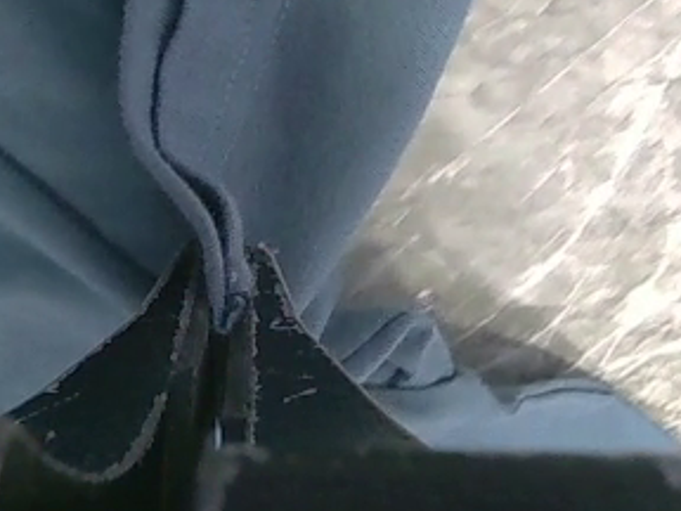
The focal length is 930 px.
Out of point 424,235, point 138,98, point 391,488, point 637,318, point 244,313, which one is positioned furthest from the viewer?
point 637,318

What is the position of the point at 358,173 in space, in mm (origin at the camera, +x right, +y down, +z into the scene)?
(3, -16, 175)

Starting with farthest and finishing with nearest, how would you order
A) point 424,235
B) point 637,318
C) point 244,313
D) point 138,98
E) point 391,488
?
point 637,318, point 424,235, point 138,98, point 244,313, point 391,488

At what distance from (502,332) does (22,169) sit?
13.1 cm

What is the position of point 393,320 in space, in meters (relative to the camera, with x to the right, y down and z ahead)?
(0.012, 0.015, 0.226)

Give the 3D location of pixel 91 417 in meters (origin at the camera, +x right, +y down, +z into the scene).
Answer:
(-0.022, 0.014, 0.080)

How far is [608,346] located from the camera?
0.867 feet

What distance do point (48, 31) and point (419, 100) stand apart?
0.068 m

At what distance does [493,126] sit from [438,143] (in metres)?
0.013

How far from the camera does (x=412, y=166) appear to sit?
0.203m

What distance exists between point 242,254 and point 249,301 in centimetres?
2.2

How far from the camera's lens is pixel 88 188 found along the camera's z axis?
6.88 inches

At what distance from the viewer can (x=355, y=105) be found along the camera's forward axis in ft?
0.552

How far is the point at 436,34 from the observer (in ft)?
0.540

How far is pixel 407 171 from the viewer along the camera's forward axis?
0.203 metres

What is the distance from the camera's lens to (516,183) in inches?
8.52

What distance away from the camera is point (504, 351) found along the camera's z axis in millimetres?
249

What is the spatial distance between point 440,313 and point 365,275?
0.027m

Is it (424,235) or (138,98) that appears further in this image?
(424,235)

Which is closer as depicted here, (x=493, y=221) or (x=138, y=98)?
(x=138, y=98)

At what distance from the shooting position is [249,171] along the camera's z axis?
0.562ft

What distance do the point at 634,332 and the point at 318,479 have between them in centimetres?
24.5

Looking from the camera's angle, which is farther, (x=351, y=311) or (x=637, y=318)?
(x=637, y=318)
